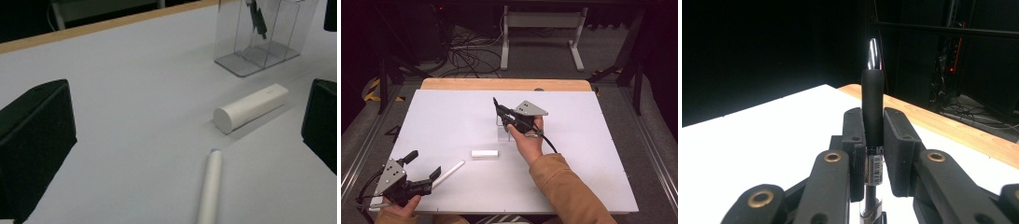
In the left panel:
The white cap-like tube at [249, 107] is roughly 25 mm across.
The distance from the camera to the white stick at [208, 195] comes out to 193 mm.
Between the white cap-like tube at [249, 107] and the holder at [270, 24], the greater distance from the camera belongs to the holder.
